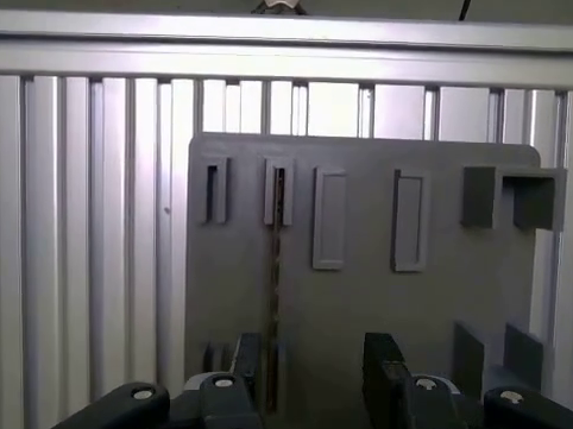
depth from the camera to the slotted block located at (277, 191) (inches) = 10
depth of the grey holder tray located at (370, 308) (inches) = 11
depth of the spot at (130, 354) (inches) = 11
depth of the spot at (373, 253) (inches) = 11
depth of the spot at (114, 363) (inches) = 11
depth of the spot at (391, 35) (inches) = 11
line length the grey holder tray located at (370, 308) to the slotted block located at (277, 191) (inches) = 4
